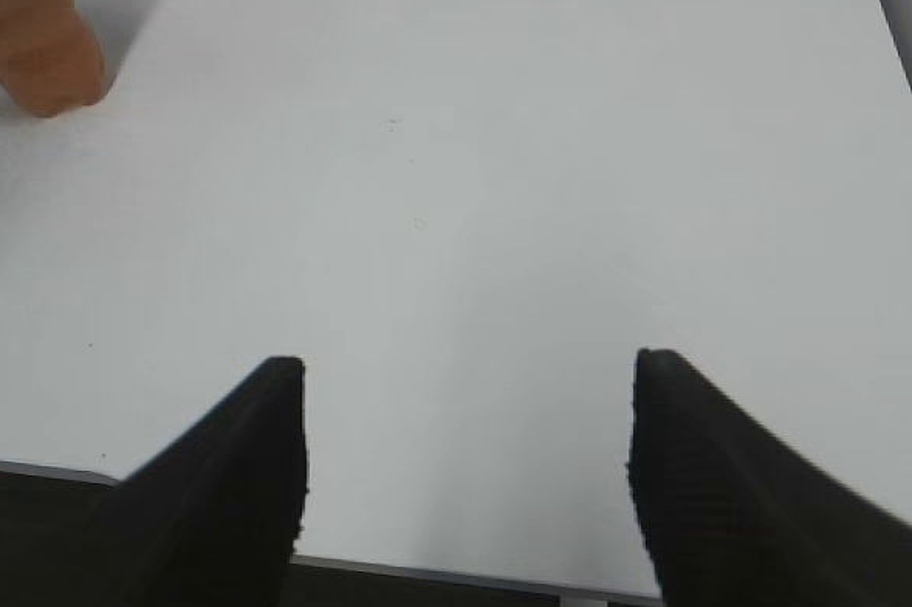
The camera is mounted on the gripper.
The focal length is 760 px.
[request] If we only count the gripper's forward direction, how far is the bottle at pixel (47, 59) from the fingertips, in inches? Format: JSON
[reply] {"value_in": 13.9}
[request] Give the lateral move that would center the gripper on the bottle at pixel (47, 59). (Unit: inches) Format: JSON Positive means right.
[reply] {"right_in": -9.4}
